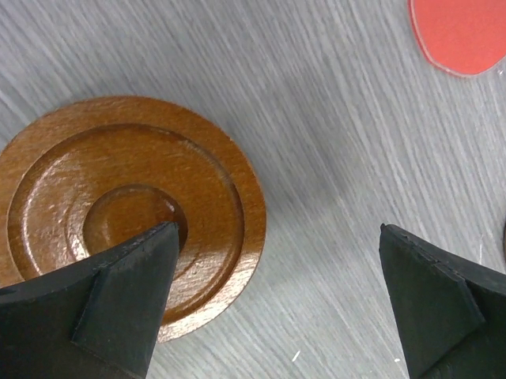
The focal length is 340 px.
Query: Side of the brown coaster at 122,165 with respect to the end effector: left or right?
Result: left
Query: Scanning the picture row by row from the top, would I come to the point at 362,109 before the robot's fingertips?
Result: yes
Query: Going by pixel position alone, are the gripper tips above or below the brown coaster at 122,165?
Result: below
